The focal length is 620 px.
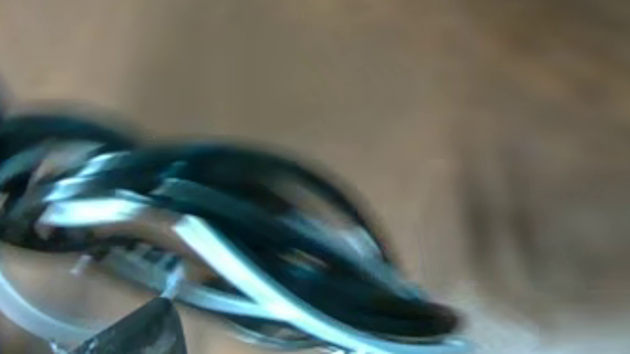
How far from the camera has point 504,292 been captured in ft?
0.87

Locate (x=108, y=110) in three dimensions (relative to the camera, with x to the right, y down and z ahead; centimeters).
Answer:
(-17.1, -5.7, 55.0)

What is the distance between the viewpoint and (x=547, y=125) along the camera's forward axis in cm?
26.7

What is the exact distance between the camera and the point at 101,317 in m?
0.46

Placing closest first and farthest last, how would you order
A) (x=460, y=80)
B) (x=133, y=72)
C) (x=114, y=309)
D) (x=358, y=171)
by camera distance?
(x=460, y=80) → (x=358, y=171) → (x=114, y=309) → (x=133, y=72)

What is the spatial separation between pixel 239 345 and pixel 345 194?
109 millimetres

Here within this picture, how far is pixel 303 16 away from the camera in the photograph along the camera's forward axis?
0.41 meters

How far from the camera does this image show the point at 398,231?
0.31 meters

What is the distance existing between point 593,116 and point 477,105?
60mm

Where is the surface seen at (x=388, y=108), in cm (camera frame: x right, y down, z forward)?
(4.1, -3.8, 33.6)

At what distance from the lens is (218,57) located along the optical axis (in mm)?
461

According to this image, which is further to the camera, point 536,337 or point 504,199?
point 504,199

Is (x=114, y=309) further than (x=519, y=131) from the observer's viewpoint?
Yes

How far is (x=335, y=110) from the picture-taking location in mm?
364

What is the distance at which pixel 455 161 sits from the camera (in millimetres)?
298

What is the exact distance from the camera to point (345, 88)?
0.36 metres

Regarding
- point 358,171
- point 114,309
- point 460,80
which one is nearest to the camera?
point 460,80

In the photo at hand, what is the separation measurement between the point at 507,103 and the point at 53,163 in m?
0.21

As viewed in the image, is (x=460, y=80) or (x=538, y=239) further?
(x=460, y=80)

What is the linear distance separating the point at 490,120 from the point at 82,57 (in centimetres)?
45.3

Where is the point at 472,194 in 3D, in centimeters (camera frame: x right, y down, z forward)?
(7.5, 0.8, 28.7)

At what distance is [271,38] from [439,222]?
0.642 feet

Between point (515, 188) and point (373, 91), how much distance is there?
10.9cm
